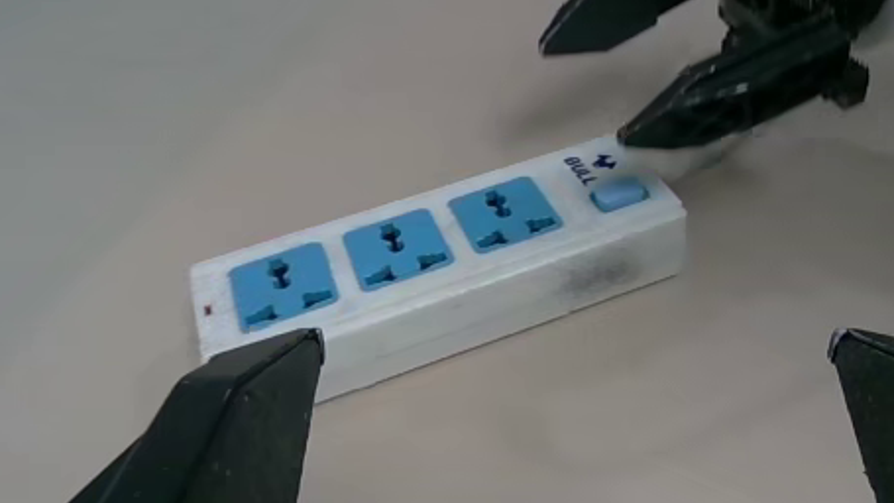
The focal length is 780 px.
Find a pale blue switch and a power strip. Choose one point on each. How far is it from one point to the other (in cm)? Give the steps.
Pale blue switch: pixel (625, 191), depth ≈ 28.1 cm
Power strip: pixel (407, 283), depth ≈ 26.7 cm
Difference in the image plane ≈ 8.4 cm
Depth difference = 28.1 - 26.7 = 1.4 cm
Distance = √(difference in the image plane² + depth difference²) = √(8.4² + 1.4²) = 8.5 cm
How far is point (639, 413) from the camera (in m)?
0.26
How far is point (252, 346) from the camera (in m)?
0.10
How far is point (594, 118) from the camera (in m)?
0.37
